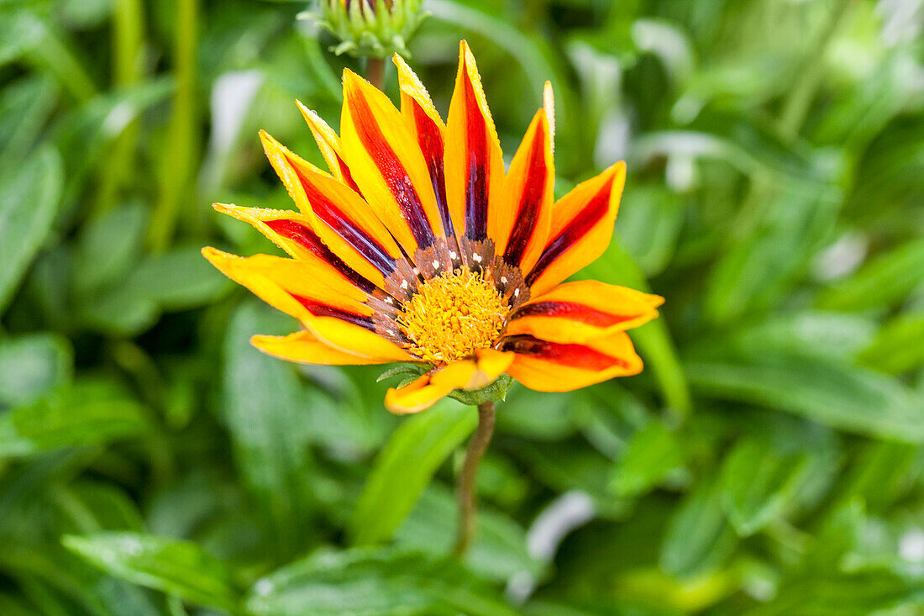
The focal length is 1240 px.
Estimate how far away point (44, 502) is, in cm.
32.1
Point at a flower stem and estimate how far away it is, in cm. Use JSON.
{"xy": [471, 475], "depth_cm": 23.0}
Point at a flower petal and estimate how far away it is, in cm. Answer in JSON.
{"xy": [312, 302], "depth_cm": 20.2}
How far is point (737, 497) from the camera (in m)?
0.315
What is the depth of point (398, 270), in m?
0.223
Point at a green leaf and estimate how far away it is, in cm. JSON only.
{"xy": [268, 422], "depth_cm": 29.2}
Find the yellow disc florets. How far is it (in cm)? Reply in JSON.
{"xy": [453, 316], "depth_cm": 22.1}
